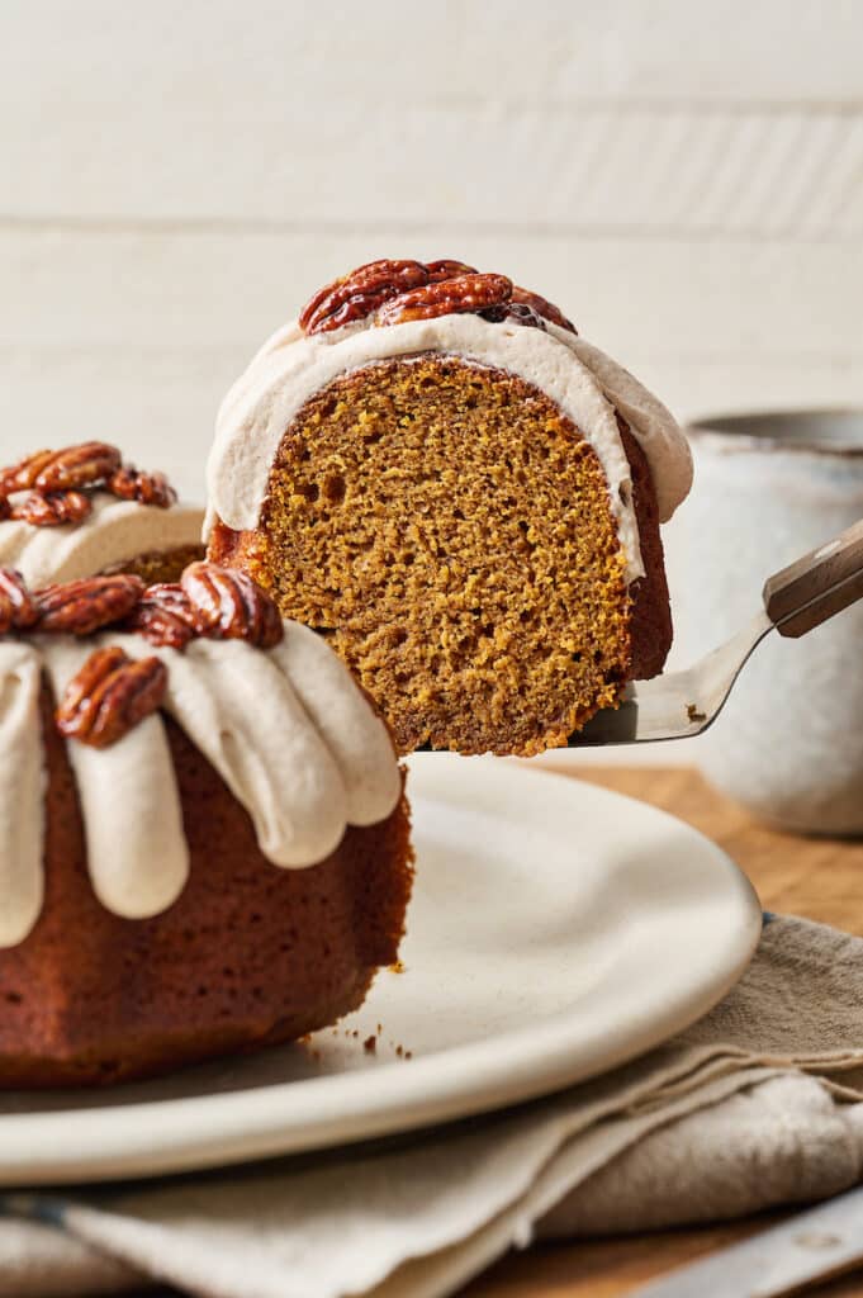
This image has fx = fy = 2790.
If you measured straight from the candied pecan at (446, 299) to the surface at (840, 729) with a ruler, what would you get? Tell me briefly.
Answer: Best guess: 172 millimetres.
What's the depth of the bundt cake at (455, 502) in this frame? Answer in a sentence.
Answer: I'd say 532 millimetres.
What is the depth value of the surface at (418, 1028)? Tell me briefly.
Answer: 496 millimetres or so.
